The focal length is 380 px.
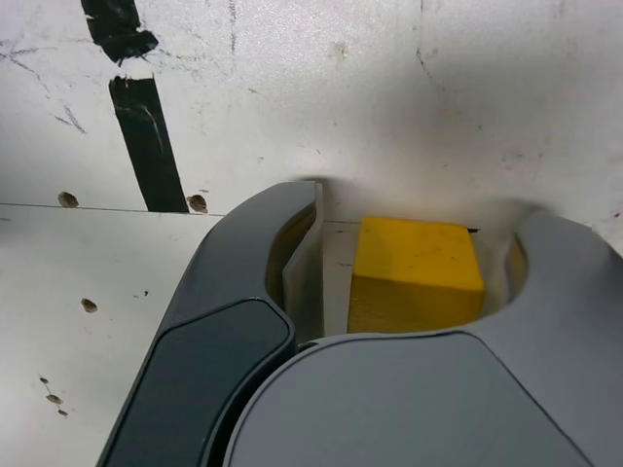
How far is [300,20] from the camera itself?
0.115 m

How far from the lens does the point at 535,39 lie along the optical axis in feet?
0.351

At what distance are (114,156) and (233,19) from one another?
74 millimetres

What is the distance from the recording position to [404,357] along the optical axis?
0.061 metres

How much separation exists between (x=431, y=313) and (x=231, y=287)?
2.50 inches

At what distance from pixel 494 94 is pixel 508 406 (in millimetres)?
97

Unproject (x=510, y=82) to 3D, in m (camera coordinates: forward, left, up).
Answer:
(0.113, -0.061, 0.046)

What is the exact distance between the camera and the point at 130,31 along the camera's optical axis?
0.126 metres

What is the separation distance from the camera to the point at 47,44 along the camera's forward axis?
0.440 ft

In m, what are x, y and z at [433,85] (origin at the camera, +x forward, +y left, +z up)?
(0.118, -0.039, 0.046)

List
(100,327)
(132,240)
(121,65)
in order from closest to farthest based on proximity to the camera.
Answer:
1. (121,65)
2. (132,240)
3. (100,327)

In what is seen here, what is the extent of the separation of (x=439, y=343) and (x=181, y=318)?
0.158ft

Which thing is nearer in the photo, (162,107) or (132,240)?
(162,107)

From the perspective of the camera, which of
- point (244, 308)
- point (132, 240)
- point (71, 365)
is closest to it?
point (244, 308)

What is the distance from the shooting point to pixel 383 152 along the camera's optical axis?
13.2 cm

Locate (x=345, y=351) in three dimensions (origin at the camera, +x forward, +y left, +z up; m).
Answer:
(0.063, -0.006, -0.019)

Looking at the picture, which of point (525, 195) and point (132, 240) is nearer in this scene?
point (525, 195)

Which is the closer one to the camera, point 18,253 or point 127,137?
point 127,137

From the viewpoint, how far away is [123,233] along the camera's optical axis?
173mm

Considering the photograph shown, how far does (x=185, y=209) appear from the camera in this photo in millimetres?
160

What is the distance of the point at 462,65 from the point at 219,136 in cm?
8.5

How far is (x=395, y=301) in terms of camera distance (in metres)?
0.113

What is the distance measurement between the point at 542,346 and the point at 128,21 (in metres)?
0.147
